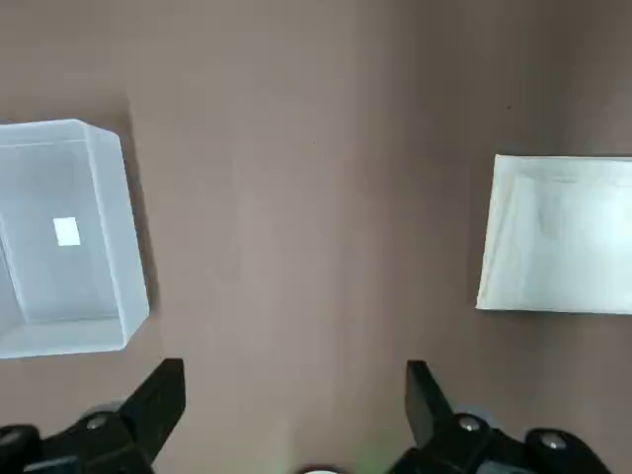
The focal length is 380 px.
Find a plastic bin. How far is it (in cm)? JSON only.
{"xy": [73, 293], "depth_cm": 63.8}
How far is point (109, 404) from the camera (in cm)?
63.7
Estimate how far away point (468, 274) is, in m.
0.625
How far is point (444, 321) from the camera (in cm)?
64.3
